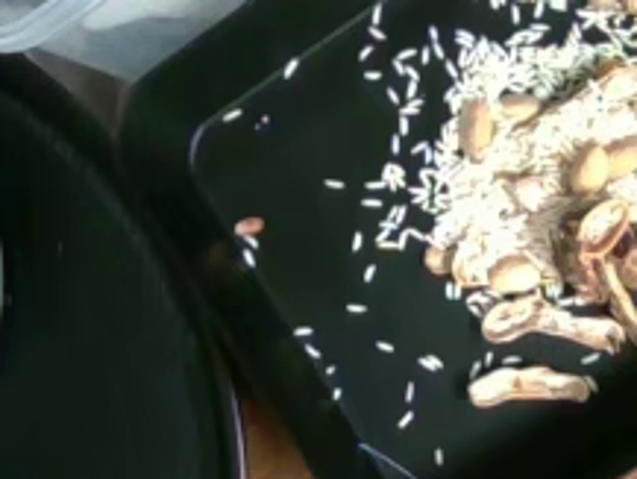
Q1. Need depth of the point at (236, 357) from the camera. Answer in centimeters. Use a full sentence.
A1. The distance between the lens and the point at (236, 357) is 33.0 centimeters.

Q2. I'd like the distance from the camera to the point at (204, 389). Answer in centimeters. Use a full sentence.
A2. The range from the camera to the point at (204, 389) is 34.4 centimeters.

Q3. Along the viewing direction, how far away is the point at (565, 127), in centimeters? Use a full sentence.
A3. Looking through the camera, the point at (565, 127) is about 31.7 centimeters away.

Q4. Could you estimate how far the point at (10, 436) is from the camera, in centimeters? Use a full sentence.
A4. The camera depth at the point at (10, 436) is 36.3 centimeters.

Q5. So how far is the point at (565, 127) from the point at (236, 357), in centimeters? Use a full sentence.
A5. Measured point to point, the point at (565, 127) and the point at (236, 357) are 13.6 centimeters apart.

